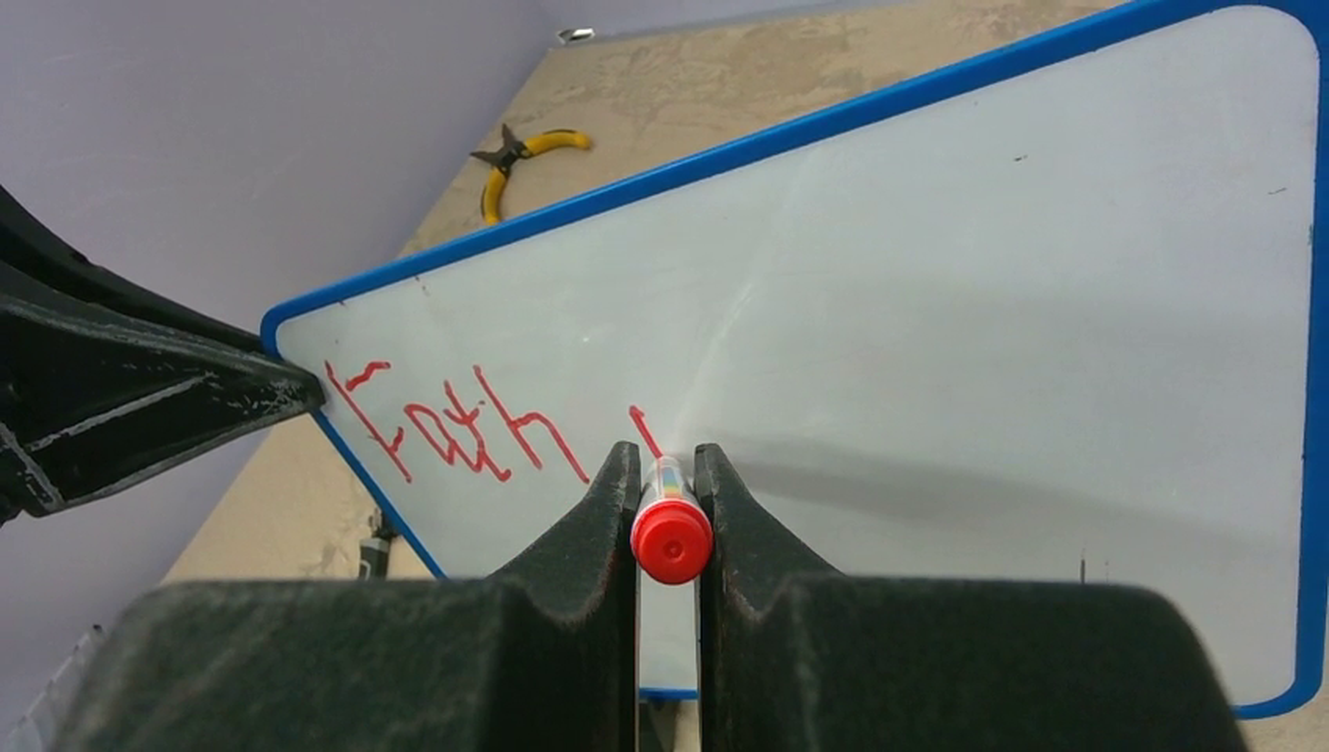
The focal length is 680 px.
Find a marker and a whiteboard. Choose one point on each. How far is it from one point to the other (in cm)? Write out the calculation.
Marker: pixel (671, 525), depth ≈ 9.7 cm
Whiteboard: pixel (953, 296), depth ≈ 16.1 cm
Offset in the image plane ≈ 7.8 cm
Depth offset = 16.1 − 9.7 = 6.4 cm
Distance = √(offset in the image plane² + depth offset²) = √(7.8² + 6.4²) = 10.1 cm
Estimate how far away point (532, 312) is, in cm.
20.0
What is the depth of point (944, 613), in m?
0.037
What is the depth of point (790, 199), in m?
0.159
